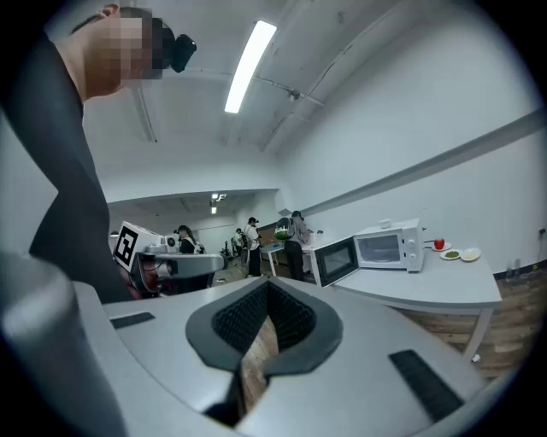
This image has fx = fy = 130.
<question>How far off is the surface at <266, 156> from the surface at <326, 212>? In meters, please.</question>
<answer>1.95 metres</answer>
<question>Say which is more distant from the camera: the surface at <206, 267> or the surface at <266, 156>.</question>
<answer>the surface at <266, 156></answer>
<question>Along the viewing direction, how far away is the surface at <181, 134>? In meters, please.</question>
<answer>2.05 metres</answer>
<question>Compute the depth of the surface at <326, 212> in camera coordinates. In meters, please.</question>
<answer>2.33 metres</answer>
